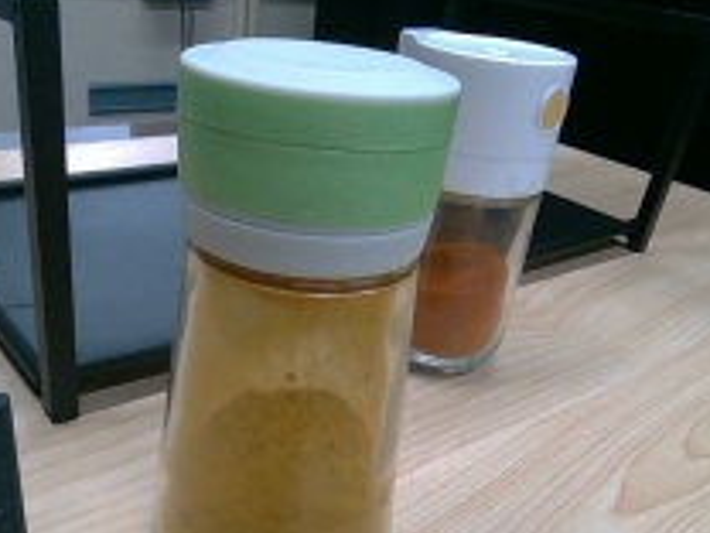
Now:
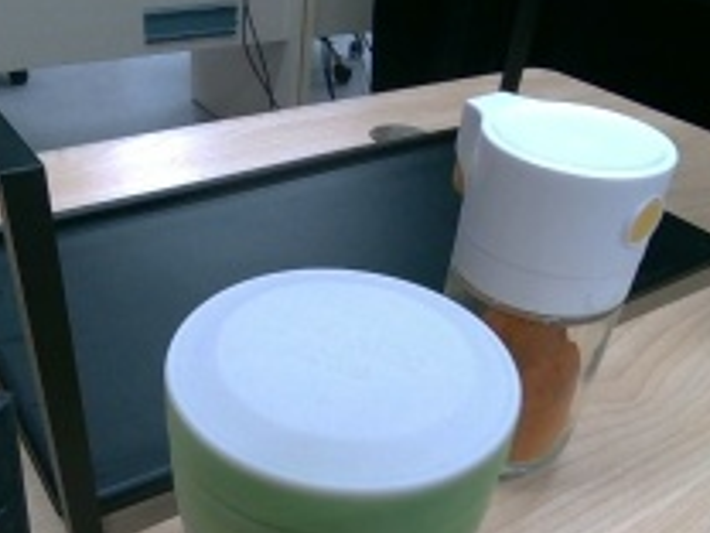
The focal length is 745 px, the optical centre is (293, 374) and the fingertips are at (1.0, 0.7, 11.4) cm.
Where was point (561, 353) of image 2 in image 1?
[491, 262]
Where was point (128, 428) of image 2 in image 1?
[101, 326]
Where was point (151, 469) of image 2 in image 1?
[125, 353]
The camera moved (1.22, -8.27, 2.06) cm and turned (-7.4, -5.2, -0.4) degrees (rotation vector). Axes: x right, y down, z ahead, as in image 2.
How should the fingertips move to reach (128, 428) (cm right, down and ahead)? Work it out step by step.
In image 1: (101, 326)
Lens distortion: small
With the camera's turn undone = (101, 326) rotated by (7.4, 5.2, 0.4) degrees = (170, 229)
Shift in y = 229 − 428 = -199 px
Pixels from centre = 229 − 374 = -145 px
Depth = (focal length × move down − pixels from centre × move ahead) / shift = (745 × (-8.27) − (-145) × 2.06) / (-199) = (-6161.15 − (-298.7)) / (-199) = -5862.45 / (-199) = 29.5 cm
Right of the camera = (x − centre x) × depth / focal length = (128 − 293) × 29.5 / 745 = -6.5 cm
Down from the camera = (y − centre y) × depth / focal length = (428 − 374) × 29.5 / 745 = 2.1 cm
From the fingertips = (right, down, depth) − fingertips = (-6.5, 2.1, 29.5) − (1.0, 0.7, 11.4) = (-7.5, 1.4, 18.1) cm
Between the fingers? no
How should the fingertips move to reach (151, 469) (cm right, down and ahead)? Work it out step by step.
In image 1: (125, 353)
Lens distortion: small
With the camera's turn undone = (125, 353) rotated by (7.4, 5.2, 0.4) degrees = (194, 256)
Shift in y = 256 − 469 = -213 px
Pixels from centre = 256 − 374 = -118 px
Depth = (focal length × move down − pixels from centre × move ahead) / shift = (745 × (-8.27) − (-118) × 2.06) / (-213) = (-6161.15 − (-243.08)) / (-213) = -5918.07 / (-213) = 27.8 cm
Right of the camera = (x − centre x) × depth / focal length = (151 − 293) × 27.8 / 745 = -5.3 cm
Down from the camera = (y − centre y) × depth / focal length = (469 − 374) × 27.8 / 745 = 3.5 cm
From the fingertips = (right, down, depth) − fingertips = (-5.3, 3.5, 27.8) − (1.0, 0.7, 11.4) = (-6.3, 2.8, 16.4) cm
Between the fingers? no
